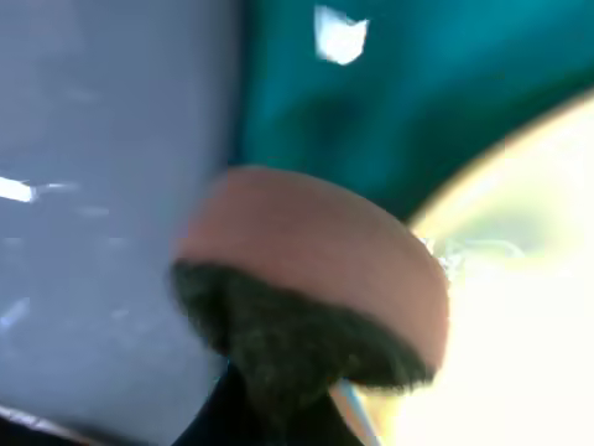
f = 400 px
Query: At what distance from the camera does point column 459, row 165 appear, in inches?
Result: roughly 4.2 in
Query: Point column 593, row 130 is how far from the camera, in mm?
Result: roughly 97 mm
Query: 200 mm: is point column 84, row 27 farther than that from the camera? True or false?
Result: false
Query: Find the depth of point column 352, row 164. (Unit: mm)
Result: roughly 115 mm
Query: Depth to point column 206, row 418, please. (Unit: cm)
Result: roughly 6.1 cm
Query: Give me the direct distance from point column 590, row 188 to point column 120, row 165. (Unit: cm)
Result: roughly 13.4 cm
